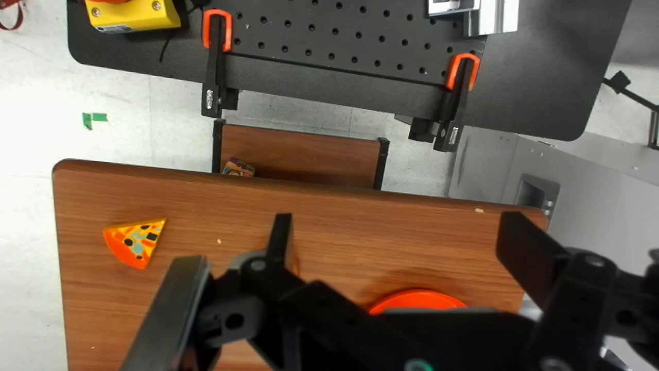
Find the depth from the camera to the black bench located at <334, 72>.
409 mm
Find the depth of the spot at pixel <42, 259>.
1242 mm
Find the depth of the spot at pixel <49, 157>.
1128 mm
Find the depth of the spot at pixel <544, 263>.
128 mm
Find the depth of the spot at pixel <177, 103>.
1087 mm
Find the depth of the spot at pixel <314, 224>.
449 mm
